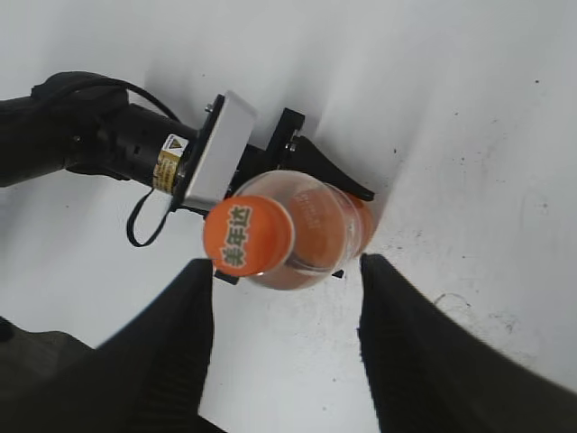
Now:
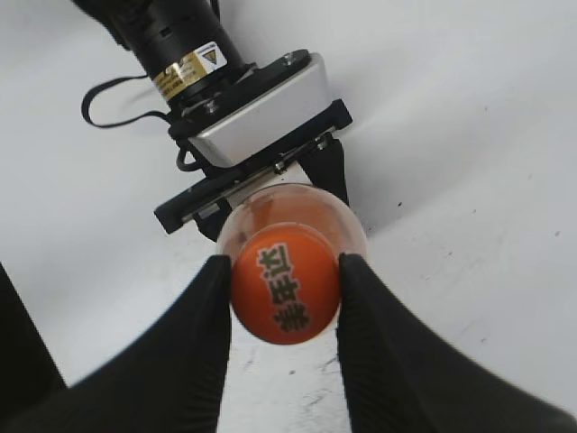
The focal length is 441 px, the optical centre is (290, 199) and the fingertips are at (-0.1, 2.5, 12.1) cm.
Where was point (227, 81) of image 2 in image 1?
[190, 152]
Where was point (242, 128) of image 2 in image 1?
[208, 172]
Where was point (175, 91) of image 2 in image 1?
[169, 183]
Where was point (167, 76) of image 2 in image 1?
[157, 177]
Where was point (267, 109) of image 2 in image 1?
[215, 149]
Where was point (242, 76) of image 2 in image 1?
[196, 141]
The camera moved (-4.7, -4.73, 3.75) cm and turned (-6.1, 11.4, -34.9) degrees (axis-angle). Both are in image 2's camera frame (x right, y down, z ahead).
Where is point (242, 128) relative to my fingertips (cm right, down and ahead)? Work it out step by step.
Same point in image 1: (208, 172)
Lens distortion: small
With the camera's turn undone = (208, 172) rotated by (6.1, -11.4, 34.9) degrees = (163, 52)
Shift in x = 163 − 242 = -79 px
Pixels from centre = 163 − 290 = -127 px
Depth = (focal length × move right − pixels from centre × move ahead) ÷ shift = (441 × (-4.7) − (-127) × 3.75) ÷ (-79) = (-2072.7 − (-476.25)) ÷ (-79) = -1596.45 ÷ (-79) = 20.2 cm
Right of the camera = (x − centre x) × depth ÷ focal length = (242 − 290) × 20.2 ÷ 441 = -2.2 cm
Down from the camera = (y − centre y) × depth ÷ focal length = (128 − 199) × 20.2 ÷ 441 = -3.3 cm
From the fingertips = (right, down, depth) − fingertips = (-2.2, -3.3, 20.2) − (-0.1, 2.5, 12.1) = (-2.1, -5.8, 8.1) cm
Would closing now pinch that exact spot? no
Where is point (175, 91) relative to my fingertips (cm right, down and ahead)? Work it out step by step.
Same point in image 1: (169, 183)
Lens distortion: small
With the camera's turn undone = (169, 183) rotated by (6.1, -11.4, 34.9) degrees = (120, 35)
Shift in y = 35 − 91 = -56 px
Pixels from centre = 35 − 199 = -164 px
Depth = (focal length × move down − pixels from centre × move ahead) ÷ shift = (441 × (-4.73) − (-164) × 3.75) ÷ (-56) = (-2085.93 − (-615)) ÷ (-56) = -1470.93 ÷ (-56) = 26.3 cm
Right of the camera = (x − centre x) × depth ÷ focal length = (175 − 290) × 26.3 ÷ 441 = -6.9 cm
Down from the camera = (y − centre y) × depth ÷ focal length = (91 − 199) × 26.3 ÷ 441 = -6.4 cm
From the fingertips = (right, down, depth) − fingertips = (-6.9, -6.4, 26.3) − (-0.1, 2.5, 12.1) = (-6.8, -8.9, 14.2) cm
Would closing now pinch that exact spot? no
